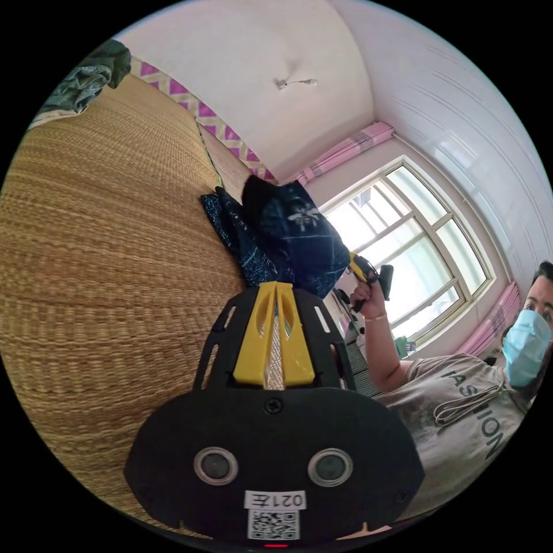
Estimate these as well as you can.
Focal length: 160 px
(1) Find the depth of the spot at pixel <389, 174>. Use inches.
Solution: 64.8 in
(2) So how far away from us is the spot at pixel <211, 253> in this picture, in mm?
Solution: 228 mm
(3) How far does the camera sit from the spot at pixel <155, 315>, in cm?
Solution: 11.0 cm
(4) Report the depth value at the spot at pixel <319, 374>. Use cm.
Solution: 6.2 cm
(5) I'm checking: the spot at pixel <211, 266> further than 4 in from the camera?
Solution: yep
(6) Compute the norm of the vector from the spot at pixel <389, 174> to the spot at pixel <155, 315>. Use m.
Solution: 2.726 m
